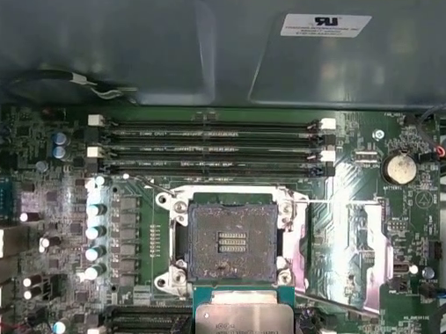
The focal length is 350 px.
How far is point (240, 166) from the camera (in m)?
0.24
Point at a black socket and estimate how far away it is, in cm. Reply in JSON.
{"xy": [232, 243], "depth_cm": 23.4}
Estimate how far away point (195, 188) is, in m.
0.24
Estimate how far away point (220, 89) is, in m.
0.21
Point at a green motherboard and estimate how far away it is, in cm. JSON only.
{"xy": [41, 163], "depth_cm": 23.4}
